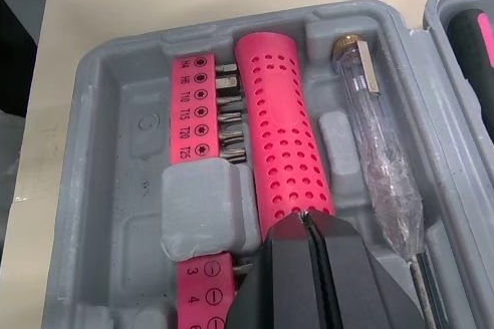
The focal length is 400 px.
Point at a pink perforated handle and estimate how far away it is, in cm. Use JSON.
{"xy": [291, 184], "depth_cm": 12.0}
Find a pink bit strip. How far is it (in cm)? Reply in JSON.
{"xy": [483, 20], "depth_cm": 13.9}
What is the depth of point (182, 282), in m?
0.109
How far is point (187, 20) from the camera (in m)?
0.178
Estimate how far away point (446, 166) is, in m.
0.116
